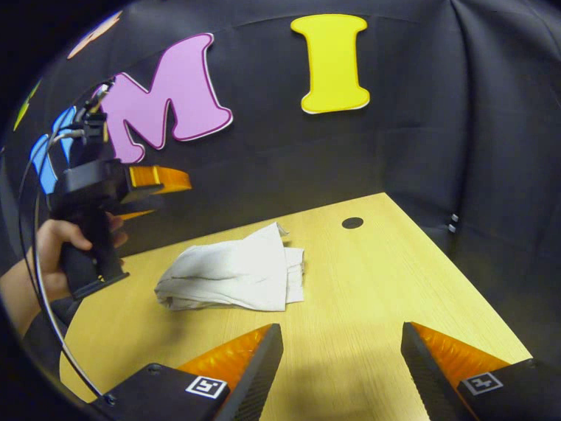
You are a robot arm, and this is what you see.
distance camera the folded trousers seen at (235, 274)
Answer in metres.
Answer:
0.458 m or so.
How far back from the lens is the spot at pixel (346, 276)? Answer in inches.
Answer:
15.8 in from the camera.
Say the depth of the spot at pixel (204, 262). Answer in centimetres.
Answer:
I'd estimate 52.2 cm.
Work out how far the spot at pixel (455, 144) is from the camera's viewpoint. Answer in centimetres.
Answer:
It's roughly 48.1 cm from the lens.
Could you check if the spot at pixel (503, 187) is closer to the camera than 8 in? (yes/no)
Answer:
No
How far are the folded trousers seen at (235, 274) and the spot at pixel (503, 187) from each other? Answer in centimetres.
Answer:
Straight line: 64.3 cm.
